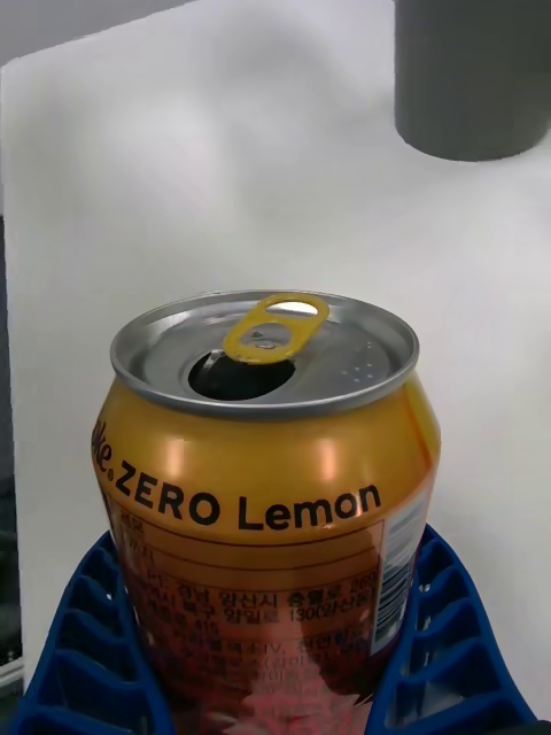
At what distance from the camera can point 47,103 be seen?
64.9 cm

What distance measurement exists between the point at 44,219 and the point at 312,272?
1.023 feet

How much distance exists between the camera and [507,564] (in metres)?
0.253

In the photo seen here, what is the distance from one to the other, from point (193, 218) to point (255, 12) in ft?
1.728

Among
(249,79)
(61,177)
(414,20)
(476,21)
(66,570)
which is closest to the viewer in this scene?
(66,570)

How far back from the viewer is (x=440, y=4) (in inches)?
13.81

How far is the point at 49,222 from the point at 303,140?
299 millimetres

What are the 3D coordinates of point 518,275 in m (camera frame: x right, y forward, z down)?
(0.201, 0.364, -0.078)

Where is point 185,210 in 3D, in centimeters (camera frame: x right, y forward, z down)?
(-8.9, 46.8, -16.7)

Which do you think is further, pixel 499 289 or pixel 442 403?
pixel 499 289

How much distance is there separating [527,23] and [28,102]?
652 millimetres

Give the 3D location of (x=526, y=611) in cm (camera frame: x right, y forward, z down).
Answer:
(13.7, 24.0, 12.9)

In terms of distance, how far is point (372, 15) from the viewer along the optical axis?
26.13 inches

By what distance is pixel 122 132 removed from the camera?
57.5 centimetres

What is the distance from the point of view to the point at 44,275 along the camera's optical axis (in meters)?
0.442

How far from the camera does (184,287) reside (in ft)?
1.335

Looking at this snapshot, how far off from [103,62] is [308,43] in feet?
1.057

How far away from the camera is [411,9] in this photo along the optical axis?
0.375 m

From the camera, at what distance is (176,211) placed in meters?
0.470

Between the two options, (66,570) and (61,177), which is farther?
(61,177)

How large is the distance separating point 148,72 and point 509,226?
57.1 cm

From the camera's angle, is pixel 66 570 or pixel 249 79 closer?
pixel 66 570

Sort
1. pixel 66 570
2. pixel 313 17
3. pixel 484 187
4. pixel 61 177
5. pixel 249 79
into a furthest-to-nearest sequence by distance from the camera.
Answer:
1. pixel 313 17
2. pixel 249 79
3. pixel 61 177
4. pixel 484 187
5. pixel 66 570
